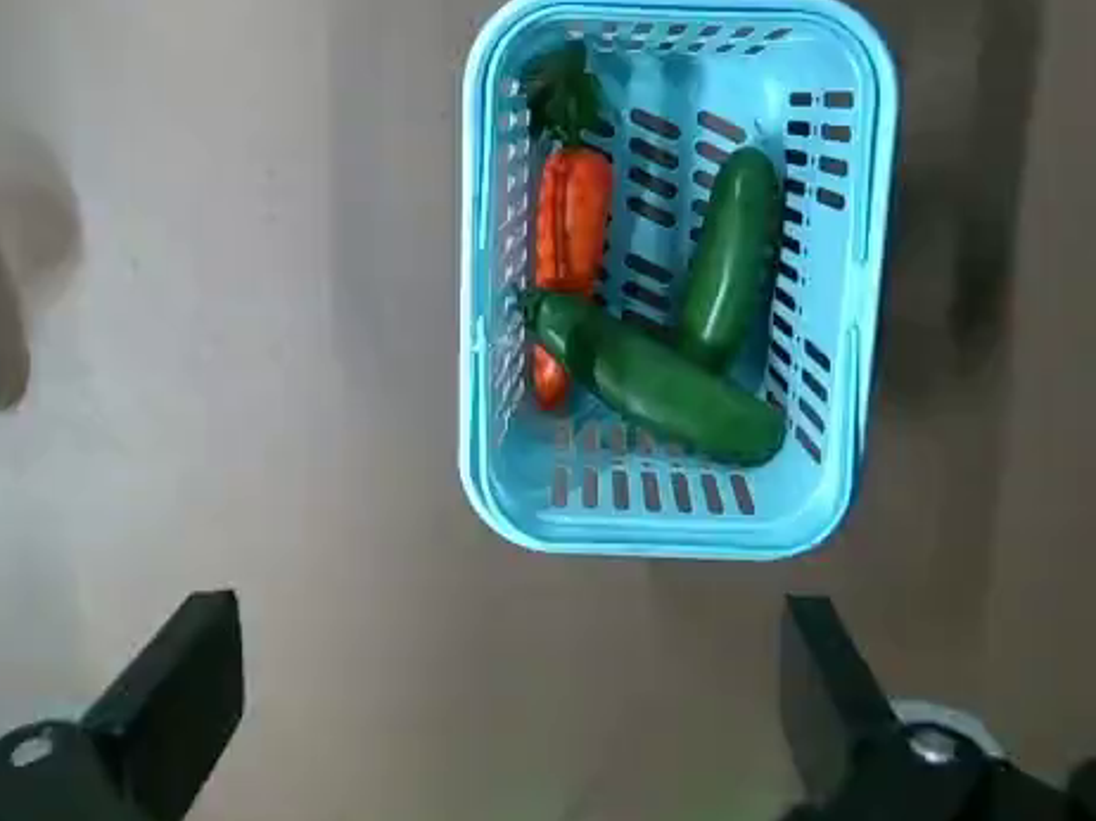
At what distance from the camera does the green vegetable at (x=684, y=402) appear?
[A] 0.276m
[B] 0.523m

B

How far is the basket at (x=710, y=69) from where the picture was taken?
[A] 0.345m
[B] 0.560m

B

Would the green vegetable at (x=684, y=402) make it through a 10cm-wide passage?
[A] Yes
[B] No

A

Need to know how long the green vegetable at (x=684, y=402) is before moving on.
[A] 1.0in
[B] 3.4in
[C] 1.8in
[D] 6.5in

D

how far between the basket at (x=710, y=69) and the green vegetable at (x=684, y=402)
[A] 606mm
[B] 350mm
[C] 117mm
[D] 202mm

D

